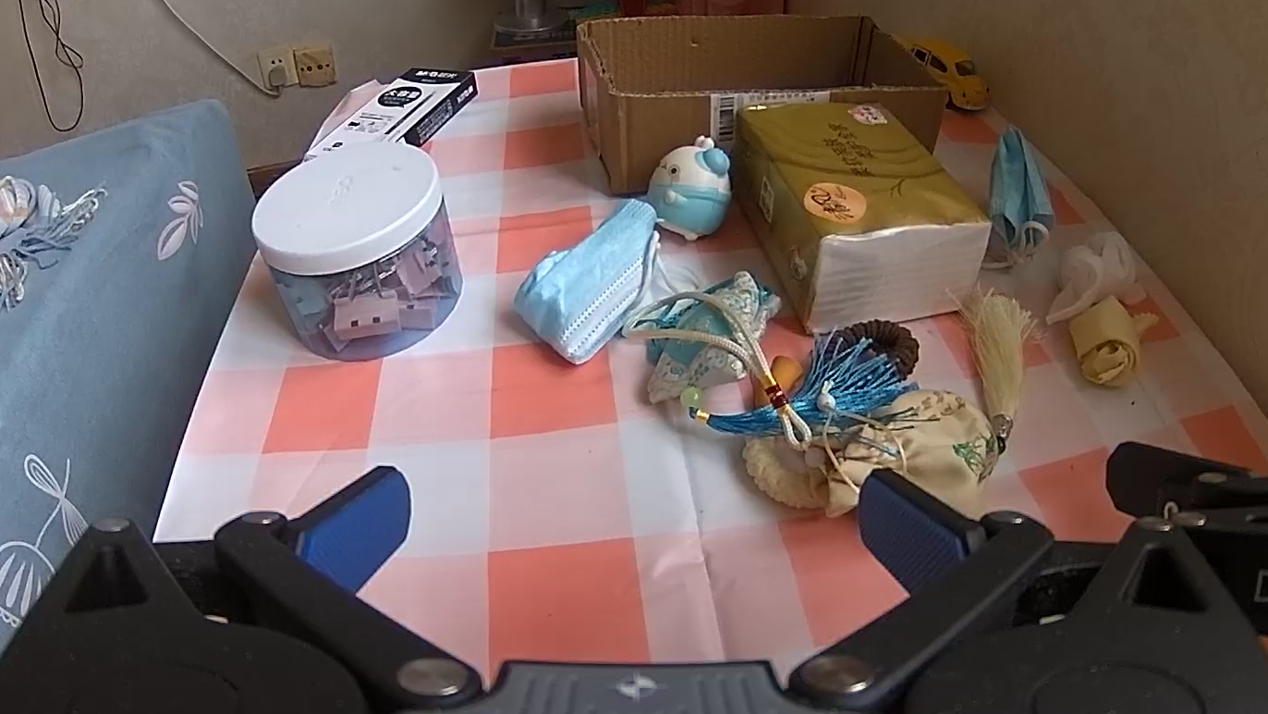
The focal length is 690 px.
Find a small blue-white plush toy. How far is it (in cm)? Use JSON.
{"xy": [690, 189], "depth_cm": 36.1}
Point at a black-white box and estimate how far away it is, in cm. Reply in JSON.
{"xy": [397, 116], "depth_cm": 48.5}
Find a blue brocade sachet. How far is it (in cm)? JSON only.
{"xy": [708, 326], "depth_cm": 29.1}
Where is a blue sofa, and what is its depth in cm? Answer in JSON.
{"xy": [42, 337], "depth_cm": 46.7}
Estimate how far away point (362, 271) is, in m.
0.295
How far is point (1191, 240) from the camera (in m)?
0.332
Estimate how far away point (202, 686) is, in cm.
5.0
